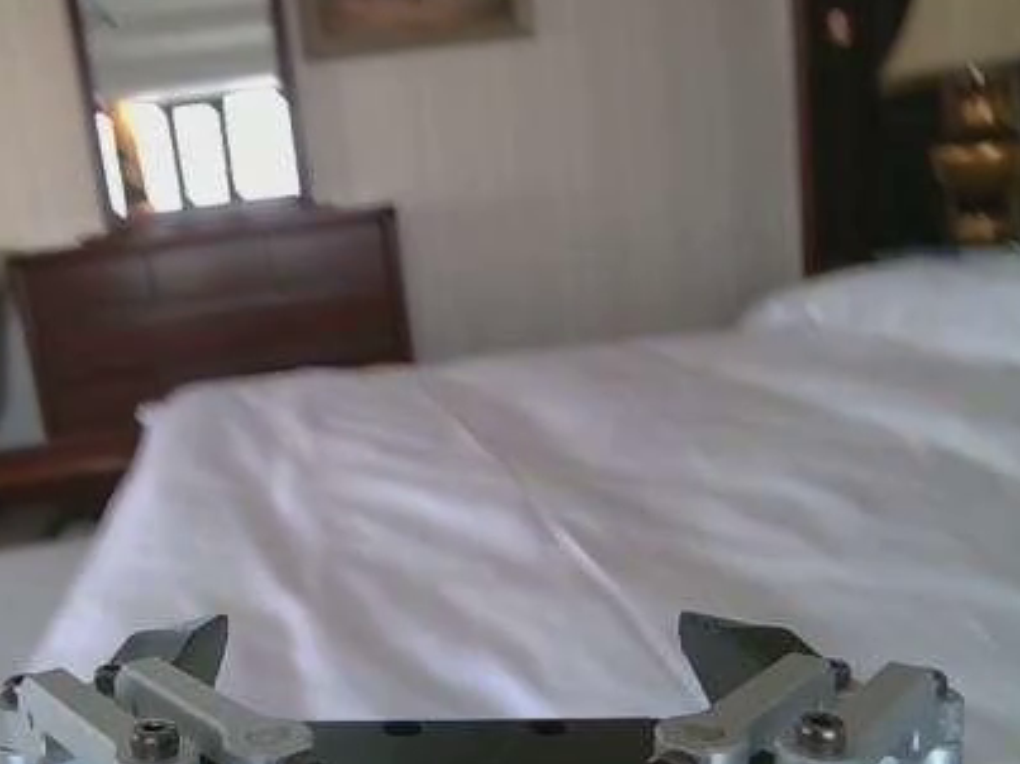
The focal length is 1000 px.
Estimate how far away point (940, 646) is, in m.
0.556
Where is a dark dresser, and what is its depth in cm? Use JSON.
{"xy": [158, 304], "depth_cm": 302.8}
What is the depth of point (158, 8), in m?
3.279
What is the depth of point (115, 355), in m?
3.033
